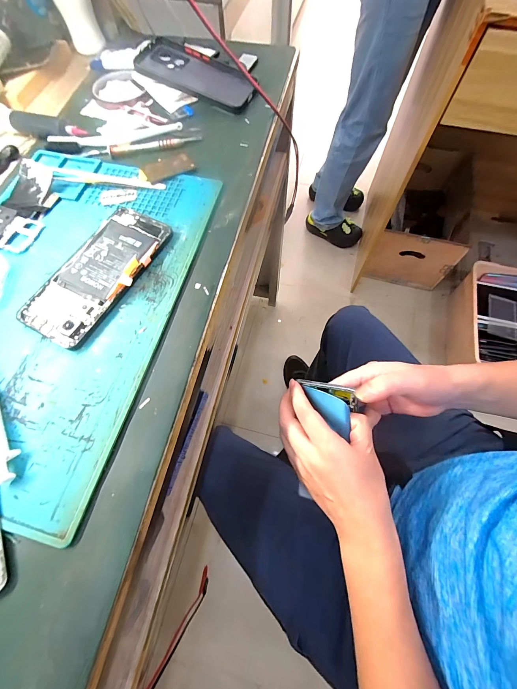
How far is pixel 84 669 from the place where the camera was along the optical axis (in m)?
0.183

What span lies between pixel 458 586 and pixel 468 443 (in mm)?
246

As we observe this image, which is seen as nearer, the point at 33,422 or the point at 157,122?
the point at 33,422

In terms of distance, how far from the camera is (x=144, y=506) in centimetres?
22.0

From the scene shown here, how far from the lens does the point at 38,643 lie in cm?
18.9

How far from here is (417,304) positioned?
3.913 feet

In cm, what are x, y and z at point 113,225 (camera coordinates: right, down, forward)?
(-15.6, -12.8, 31.6)

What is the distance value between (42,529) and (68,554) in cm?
2.7

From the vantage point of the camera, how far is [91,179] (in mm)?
346

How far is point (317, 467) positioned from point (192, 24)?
135.2cm

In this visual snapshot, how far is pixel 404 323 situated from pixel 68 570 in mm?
1267

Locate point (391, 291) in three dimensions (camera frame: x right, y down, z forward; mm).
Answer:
(548, -218, 1204)

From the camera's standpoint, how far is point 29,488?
0.222m

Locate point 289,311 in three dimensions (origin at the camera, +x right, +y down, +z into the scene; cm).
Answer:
(12.6, -13.1, 117.3)

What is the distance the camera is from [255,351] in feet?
3.529

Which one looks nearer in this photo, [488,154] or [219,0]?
[219,0]

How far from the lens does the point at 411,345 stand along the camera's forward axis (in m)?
1.209

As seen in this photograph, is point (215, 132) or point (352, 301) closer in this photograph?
point (215, 132)

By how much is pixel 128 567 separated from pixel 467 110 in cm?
87.6

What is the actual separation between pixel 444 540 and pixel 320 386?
0.590ft

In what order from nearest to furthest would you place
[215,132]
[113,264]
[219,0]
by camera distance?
1. [113,264]
2. [215,132]
3. [219,0]

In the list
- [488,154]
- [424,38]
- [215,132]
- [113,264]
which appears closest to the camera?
[113,264]

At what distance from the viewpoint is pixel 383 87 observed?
854 millimetres
